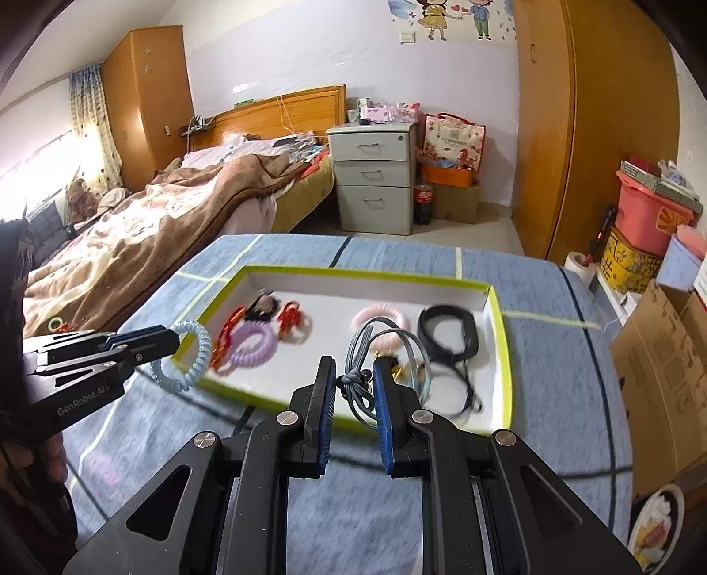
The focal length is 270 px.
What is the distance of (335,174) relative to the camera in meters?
1.26

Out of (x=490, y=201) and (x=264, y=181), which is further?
(x=490, y=201)

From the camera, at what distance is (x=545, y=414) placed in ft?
0.53

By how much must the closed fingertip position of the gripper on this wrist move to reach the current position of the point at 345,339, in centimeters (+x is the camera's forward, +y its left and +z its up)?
(11.7, 0.7, -0.1)

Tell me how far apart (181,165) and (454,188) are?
196.0 centimetres

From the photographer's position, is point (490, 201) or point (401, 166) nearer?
point (401, 166)

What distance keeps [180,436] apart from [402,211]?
52.04 inches

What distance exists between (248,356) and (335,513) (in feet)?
0.51

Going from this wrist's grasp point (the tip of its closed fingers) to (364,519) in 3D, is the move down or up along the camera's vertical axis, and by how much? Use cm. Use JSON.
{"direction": "down", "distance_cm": 10.3}

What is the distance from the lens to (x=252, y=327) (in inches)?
10.22

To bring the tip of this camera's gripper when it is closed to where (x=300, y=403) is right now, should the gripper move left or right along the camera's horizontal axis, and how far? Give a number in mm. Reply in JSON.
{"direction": "left", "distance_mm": 18}

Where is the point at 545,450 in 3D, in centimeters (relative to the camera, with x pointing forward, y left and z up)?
(13.8, -14.2, -11.3)

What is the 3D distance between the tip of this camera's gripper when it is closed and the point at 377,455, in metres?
0.08

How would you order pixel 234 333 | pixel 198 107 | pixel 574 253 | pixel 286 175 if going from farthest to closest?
pixel 198 107 > pixel 286 175 > pixel 574 253 > pixel 234 333

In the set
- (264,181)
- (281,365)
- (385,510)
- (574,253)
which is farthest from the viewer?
(264,181)

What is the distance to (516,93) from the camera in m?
0.99

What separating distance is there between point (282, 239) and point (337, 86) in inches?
56.52

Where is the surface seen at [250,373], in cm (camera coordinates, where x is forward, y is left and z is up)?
(22.4, 9.0, -6.7)

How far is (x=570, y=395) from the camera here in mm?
165

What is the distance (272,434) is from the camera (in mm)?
68

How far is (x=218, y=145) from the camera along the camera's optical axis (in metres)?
1.73

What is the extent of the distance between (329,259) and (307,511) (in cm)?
28.3

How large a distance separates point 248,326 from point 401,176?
115.2cm

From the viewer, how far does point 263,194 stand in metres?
0.89

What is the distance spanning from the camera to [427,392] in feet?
0.63

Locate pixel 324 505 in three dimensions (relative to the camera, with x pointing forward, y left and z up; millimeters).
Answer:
(138, 18, -135)

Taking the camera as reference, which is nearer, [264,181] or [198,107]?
[264,181]
